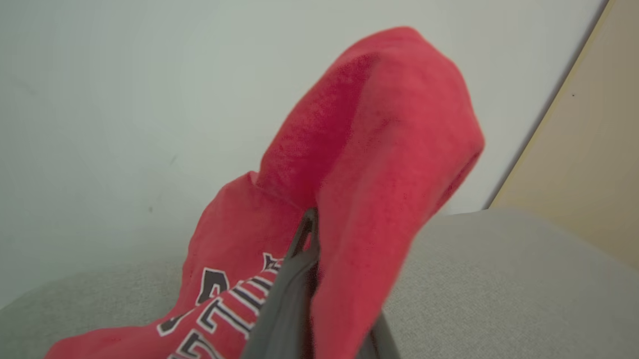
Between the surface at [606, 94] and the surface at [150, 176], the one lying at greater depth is the surface at [606, 94].
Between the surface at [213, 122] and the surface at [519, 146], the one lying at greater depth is the surface at [519, 146].
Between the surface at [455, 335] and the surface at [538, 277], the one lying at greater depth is the surface at [538, 277].
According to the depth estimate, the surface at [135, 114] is 37.3 centimeters from the camera.
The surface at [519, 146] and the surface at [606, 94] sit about 25.7 centimeters from each other.
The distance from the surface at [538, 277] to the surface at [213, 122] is 51.5 centimeters.
